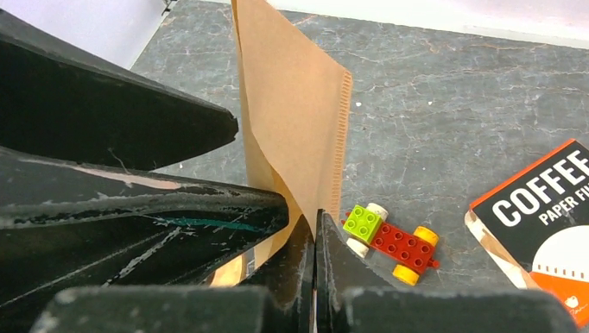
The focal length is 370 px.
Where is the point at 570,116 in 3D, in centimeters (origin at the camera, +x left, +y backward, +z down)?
(-32.8, -42.1, -6.0)

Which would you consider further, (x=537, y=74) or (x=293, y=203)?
(x=537, y=74)

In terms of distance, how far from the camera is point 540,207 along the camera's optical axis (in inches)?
13.40

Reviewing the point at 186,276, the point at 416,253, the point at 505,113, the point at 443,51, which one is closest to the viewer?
the point at 186,276

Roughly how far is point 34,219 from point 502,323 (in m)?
0.072

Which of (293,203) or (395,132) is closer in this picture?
(293,203)

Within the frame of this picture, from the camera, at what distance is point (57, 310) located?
0.034 meters

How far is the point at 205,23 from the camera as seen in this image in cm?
72.1

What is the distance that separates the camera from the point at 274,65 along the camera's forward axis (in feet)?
0.389

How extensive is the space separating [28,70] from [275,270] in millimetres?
86

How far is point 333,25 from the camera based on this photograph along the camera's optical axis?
0.609 metres

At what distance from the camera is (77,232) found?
0.257 ft

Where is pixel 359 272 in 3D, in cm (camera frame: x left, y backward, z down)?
(-1.5, -8.5, 2.5)

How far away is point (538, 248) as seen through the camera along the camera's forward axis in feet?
1.071

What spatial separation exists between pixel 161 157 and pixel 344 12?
546 millimetres

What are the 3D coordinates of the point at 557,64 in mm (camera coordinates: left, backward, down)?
(-334, -452, -130)

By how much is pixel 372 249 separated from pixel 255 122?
359mm

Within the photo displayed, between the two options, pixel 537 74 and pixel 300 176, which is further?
pixel 537 74

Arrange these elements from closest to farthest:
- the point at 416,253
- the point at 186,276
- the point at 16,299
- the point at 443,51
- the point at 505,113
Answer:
the point at 16,299, the point at 186,276, the point at 416,253, the point at 505,113, the point at 443,51

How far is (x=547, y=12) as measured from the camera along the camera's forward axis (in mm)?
461

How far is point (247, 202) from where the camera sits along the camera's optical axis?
0.343 feet

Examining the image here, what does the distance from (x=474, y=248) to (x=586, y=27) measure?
322mm

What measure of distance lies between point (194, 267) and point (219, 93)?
1.817 ft
